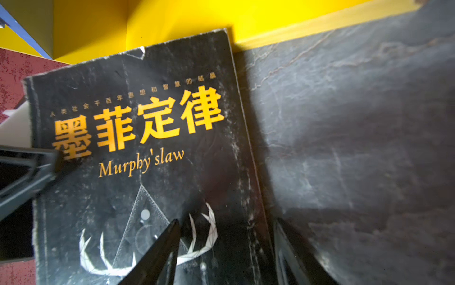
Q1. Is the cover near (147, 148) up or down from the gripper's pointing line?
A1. In the tool frame, pointing straight at the cover near (147, 148) requires the gripper to move up.

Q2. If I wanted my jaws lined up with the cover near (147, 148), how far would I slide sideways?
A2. To be in line with the cover near (147, 148), the fingertips should slide 0.051 metres left.

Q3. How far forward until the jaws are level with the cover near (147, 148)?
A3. Projected onto the approach axis, the distance from the fingertips to the cover near (147, 148) comes to 0.034 metres.

